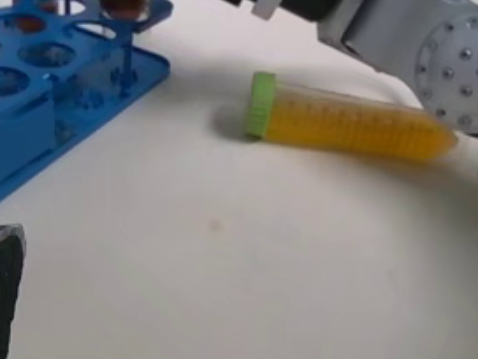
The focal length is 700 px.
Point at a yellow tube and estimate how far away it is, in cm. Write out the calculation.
Position in the image: (290, 115)
Edge pixels: (249, 101), (449, 150)
Size in the image = sqrt((449 - 249)^2 + (150 - 101)^2) = 206 px
Actual size: about 11.2 cm
Distance from the camera = focal length * actual size / size in the image = 700 * 11.2 / 206 = 38.1 cm
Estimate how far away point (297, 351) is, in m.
0.256
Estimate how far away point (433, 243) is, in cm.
31.5
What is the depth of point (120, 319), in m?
0.259
